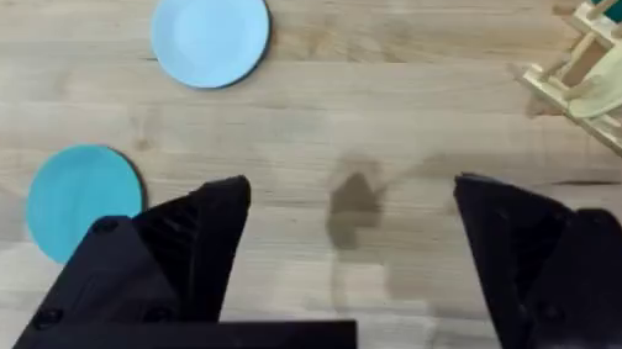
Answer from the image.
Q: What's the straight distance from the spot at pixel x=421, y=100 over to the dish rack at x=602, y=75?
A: 145 mm
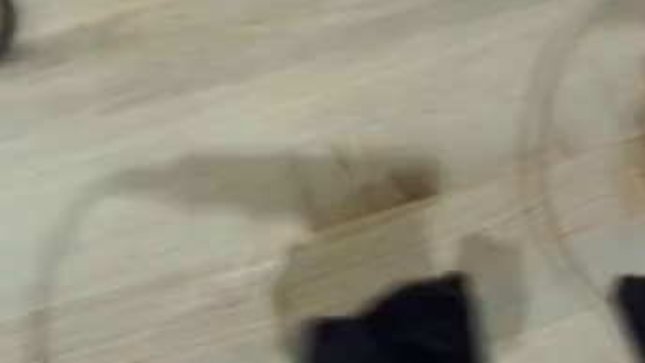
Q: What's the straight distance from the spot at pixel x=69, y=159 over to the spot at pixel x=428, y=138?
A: 195 mm
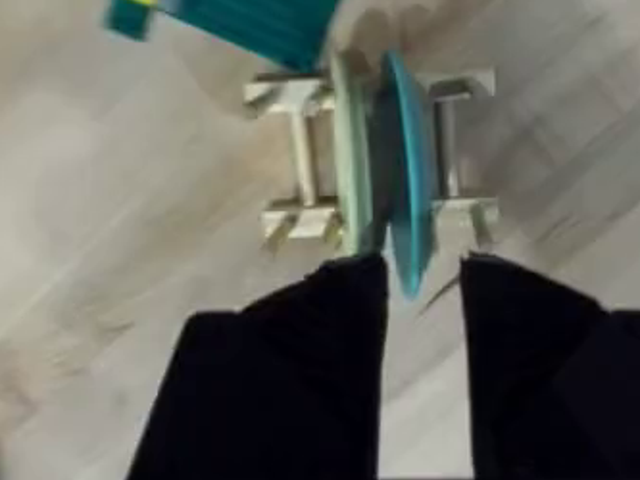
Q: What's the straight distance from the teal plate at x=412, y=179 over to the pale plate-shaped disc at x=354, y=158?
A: 23 mm
